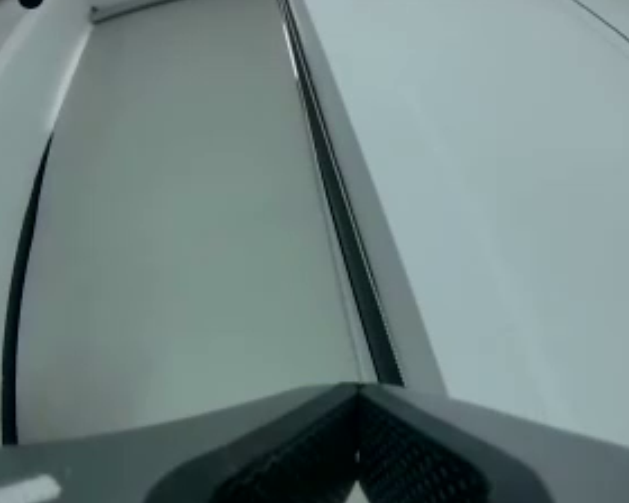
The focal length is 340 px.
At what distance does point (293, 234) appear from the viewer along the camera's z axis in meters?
0.650

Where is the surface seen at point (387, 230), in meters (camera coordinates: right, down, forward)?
(0.081, -0.023, 0.371)

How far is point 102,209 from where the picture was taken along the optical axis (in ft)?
2.298

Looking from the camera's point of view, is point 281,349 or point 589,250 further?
point 281,349

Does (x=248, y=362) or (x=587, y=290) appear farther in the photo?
(x=248, y=362)

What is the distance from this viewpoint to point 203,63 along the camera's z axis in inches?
33.98

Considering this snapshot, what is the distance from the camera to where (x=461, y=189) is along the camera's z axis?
372 mm

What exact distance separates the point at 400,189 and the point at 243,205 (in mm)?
390

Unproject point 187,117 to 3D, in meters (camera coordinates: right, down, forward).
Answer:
(-0.318, -0.322, 0.785)

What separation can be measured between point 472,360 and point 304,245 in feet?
1.319

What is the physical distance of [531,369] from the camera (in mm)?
280

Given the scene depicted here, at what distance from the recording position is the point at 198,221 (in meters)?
0.673

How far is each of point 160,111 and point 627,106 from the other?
3.367 ft

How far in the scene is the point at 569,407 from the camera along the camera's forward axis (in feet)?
0.851

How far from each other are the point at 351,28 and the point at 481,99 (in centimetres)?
27.6

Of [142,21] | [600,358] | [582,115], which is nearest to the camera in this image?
[600,358]

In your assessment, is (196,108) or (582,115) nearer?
(582,115)

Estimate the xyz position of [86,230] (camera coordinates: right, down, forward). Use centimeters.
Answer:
(-49.7, -4.0, 68.3)

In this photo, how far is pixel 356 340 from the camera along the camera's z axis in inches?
22.12

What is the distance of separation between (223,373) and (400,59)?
59.5cm

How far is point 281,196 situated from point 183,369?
0.372 metres

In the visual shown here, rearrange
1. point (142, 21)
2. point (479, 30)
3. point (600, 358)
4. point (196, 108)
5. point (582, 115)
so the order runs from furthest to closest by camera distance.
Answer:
point (142, 21) > point (196, 108) > point (479, 30) > point (582, 115) > point (600, 358)

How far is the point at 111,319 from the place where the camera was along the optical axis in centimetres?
60.5
